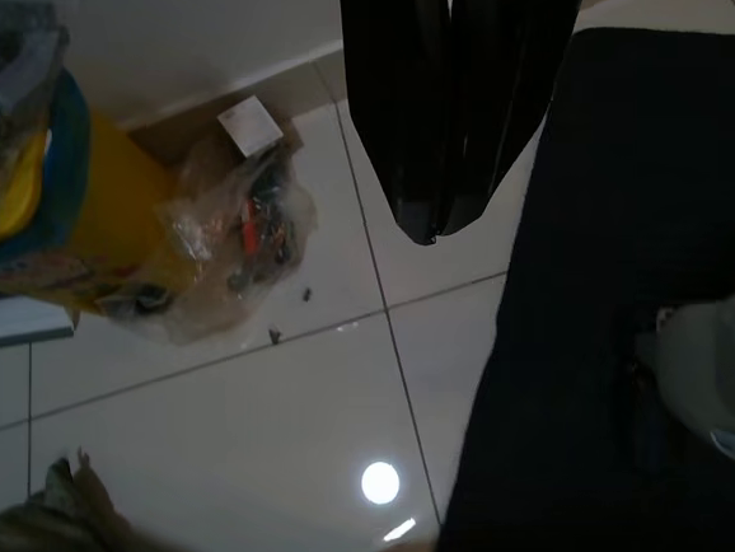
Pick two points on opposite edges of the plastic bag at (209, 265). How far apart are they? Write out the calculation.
Actual size ≈ 34.1 cm
Edge pixels: (165, 337), (280, 150)
Size in the image = √((280 − 165)² + (337 − 150)²) = 220 px
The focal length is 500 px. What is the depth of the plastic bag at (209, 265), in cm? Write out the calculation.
Distance from the camera = focal length × actual size ÷ size in the image = 500 × 34.1 ÷ 220 = 77.5 cm
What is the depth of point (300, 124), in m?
0.836
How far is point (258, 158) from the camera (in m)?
0.774
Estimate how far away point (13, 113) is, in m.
0.468
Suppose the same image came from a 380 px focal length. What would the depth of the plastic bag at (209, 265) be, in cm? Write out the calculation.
Distance from the camera = focal length × actual size ÷ size in the image = 380 × 34.1 ÷ 220 = 58.9 cm
